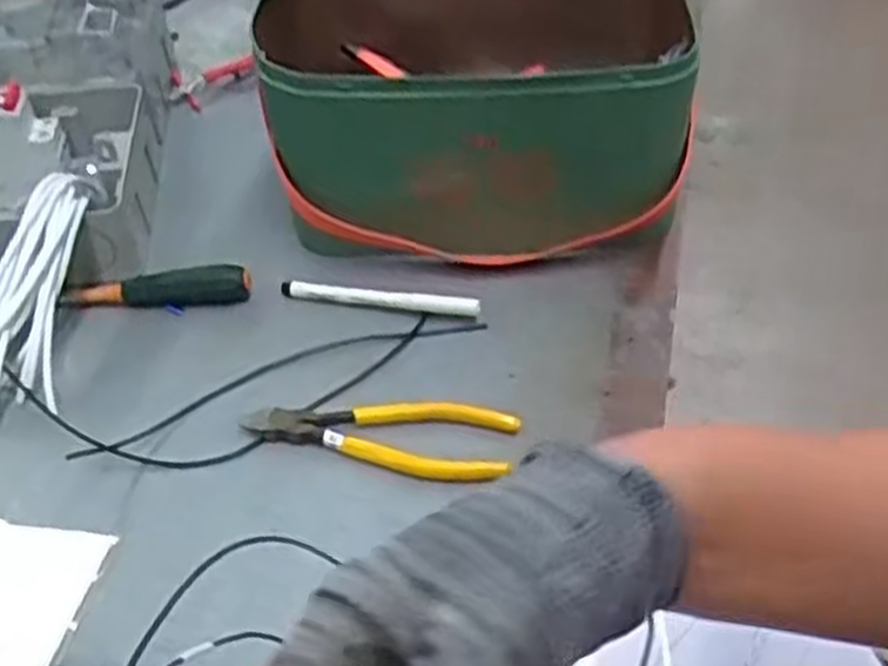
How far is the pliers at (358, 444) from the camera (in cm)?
55.5
